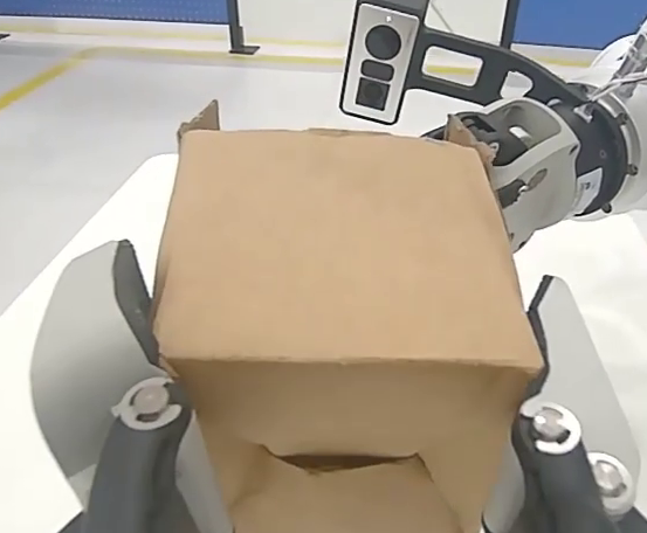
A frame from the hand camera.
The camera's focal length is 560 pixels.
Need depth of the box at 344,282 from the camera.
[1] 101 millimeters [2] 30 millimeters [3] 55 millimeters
1
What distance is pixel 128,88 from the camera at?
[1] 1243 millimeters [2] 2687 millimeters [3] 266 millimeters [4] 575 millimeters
2
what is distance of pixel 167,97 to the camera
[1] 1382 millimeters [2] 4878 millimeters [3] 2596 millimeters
3
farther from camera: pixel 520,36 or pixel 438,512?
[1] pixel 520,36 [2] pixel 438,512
1
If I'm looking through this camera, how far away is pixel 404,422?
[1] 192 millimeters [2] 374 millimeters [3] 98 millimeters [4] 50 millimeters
3
